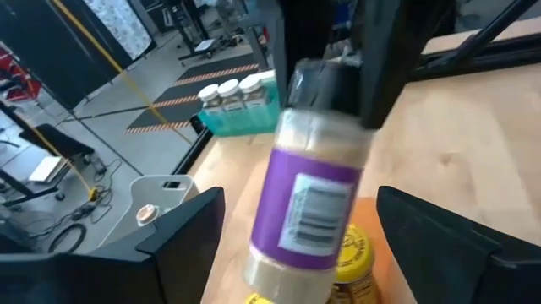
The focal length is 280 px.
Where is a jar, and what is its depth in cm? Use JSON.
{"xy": [230, 92], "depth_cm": 55.2}
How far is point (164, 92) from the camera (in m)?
3.71
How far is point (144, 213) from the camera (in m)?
0.42
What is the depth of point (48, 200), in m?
2.56
